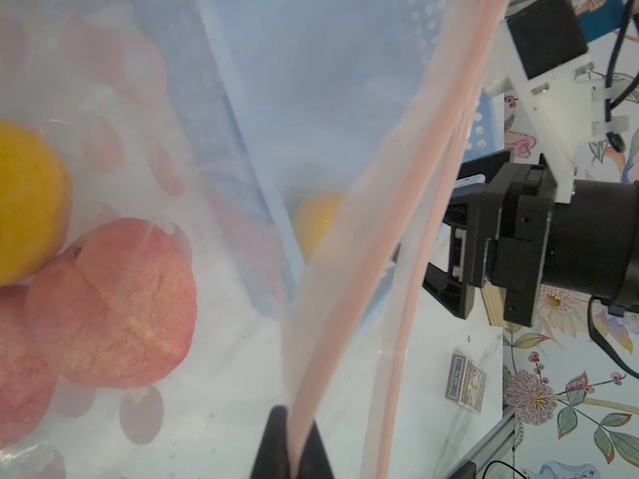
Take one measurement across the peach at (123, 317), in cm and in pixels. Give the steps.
True size ≈ 6.2 cm
Edges: (67, 248), (168, 373)
Size in pixels = √((168 − 67)² + (373 − 248)²) = 161 px
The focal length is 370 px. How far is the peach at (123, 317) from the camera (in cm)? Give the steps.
Distance from the camera = focal length × true size / size in pixels = 370 × 6.2 / 161 = 14.2 cm
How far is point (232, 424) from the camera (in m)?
0.269
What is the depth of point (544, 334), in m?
0.688
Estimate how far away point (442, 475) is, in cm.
50.9
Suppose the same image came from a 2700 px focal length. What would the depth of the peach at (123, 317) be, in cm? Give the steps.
Distance from the camera = focal length × true size / size in pixels = 2700 × 6.2 / 161 = 104.0 cm
